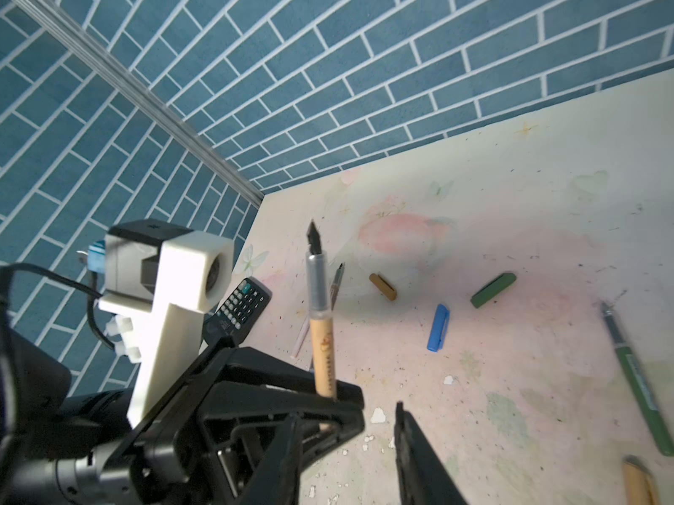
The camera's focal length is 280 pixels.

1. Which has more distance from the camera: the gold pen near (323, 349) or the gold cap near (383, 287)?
the gold cap
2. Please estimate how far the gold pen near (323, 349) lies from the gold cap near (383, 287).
0.315 meters
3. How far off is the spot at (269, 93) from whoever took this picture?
0.575 meters
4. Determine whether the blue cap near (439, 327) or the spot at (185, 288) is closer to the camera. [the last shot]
the spot at (185, 288)
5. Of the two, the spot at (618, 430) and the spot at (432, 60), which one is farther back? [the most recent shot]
the spot at (432, 60)
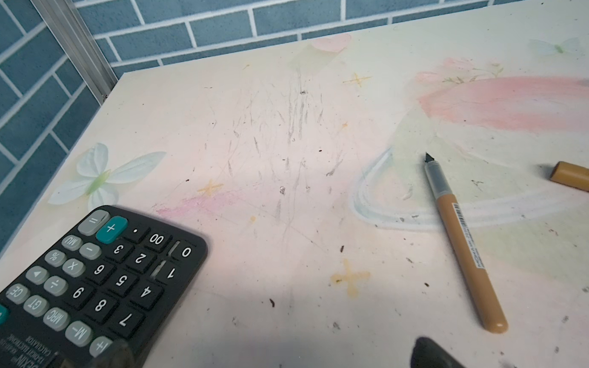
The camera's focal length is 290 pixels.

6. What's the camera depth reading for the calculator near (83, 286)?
0.180 meters
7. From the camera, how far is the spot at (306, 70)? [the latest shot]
0.354 meters
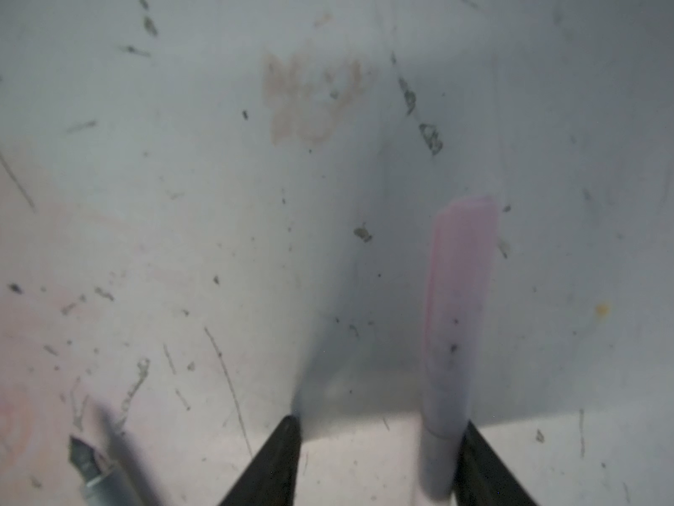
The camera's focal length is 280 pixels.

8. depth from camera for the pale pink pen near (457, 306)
0.085 meters
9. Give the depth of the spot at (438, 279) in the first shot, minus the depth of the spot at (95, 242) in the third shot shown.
0.308 meters
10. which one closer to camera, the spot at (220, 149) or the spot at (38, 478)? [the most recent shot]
the spot at (220, 149)
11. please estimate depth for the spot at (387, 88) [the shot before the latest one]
0.309 meters
